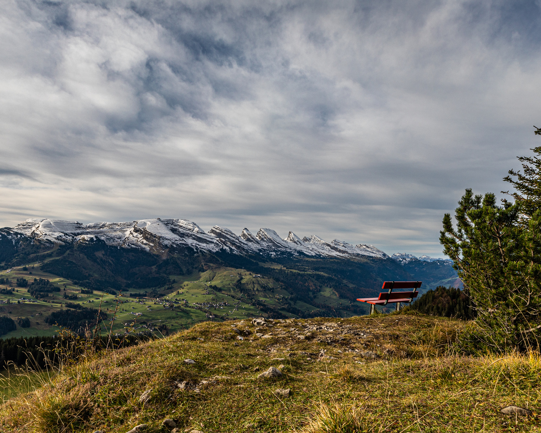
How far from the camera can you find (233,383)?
611cm

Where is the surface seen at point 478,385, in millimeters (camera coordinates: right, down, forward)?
(3898, 3155, 4730)

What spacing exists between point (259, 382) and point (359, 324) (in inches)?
370

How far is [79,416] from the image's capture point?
5168mm

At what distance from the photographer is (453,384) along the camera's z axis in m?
4.88

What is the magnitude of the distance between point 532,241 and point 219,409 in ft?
29.1

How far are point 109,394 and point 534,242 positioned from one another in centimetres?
1129

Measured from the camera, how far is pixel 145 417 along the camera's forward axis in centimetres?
484

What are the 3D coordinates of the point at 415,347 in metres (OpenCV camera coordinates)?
(5.41, 4.86, 9.41)

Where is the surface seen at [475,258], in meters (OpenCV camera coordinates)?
(6.35, 1.31, 7.80)

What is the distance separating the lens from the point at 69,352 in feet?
24.7

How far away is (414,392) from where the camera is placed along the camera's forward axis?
4719mm

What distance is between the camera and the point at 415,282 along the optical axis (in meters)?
20.4

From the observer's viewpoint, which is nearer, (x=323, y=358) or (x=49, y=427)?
(x=49, y=427)

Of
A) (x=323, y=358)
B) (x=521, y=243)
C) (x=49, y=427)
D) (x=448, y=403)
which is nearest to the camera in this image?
(x=448, y=403)

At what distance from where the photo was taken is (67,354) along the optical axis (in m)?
7.19

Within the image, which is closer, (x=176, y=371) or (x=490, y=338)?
(x=176, y=371)

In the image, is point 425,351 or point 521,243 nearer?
point 521,243

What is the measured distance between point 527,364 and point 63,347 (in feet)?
37.8

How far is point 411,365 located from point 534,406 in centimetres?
266

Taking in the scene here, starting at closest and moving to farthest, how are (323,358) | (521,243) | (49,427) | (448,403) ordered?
1. (448,403)
2. (49,427)
3. (521,243)
4. (323,358)

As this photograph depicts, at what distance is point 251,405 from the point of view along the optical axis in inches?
197

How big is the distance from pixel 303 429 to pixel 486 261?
7.30 metres
